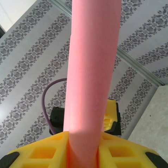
Question: Pixel (82, 106) or pixel (124, 33): which one is nearer the camera? Return JSON.
Answer: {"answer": "pixel (82, 106)"}

Question: Kindly provide the distance between pixel (62, 121) and pixel (82, 106). Use cm. Return JSON.
Answer: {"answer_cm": 27.0}

Question: Estimate the depth separation of pixel (54, 67) relative to pixel (62, 121). Use cm. Return JSON.
Answer: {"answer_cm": 47.2}

Question: Need depth of pixel (5, 135) from the camera. Use cm. Return JSON.
Answer: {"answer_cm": 69.5}

Question: Pixel (154, 153) — depth in cm? Return JSON.
Answer: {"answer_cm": 6.2}

Question: how far away is pixel (30, 37) from the camera in this shot
Use cm. Return JSON.
Answer: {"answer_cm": 78.9}

Question: Measure pixel (30, 37) to pixel (154, 153), straight line. Use cm. Return JSON.
Answer: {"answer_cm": 85.8}

Question: Find the distance between pixel (124, 33) and pixel (54, 67). Use cm. Return JSON.
Answer: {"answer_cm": 42.0}

